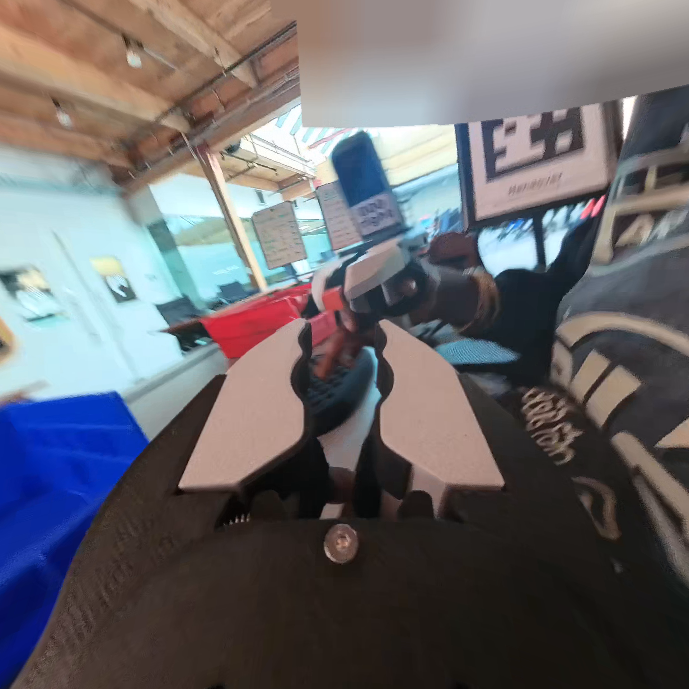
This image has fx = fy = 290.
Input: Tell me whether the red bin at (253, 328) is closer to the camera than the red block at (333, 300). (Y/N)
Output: N
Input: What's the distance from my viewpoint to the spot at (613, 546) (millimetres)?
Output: Its depth is about 116 millimetres.
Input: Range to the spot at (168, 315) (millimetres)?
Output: It's about 3038 millimetres away.
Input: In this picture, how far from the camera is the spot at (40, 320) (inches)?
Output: The camera is 147.8 inches from the spot at (40, 320).
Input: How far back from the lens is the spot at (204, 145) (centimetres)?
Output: Around 436.2 centimetres.
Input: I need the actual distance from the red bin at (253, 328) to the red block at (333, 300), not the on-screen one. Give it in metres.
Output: The distance is about 0.445 metres.
